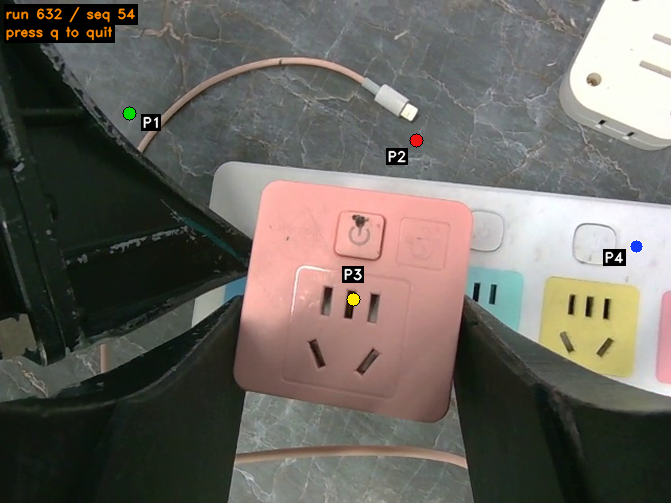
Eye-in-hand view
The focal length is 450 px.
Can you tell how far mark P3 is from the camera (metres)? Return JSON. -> {"result_m": 0.121}
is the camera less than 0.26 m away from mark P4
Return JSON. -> {"result": true}
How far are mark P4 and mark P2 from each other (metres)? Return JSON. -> {"result_m": 0.102}
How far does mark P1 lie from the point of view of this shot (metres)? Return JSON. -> {"result_m": 0.238}
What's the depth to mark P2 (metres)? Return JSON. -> {"result_m": 0.211}
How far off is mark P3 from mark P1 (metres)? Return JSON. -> {"result_m": 0.182}
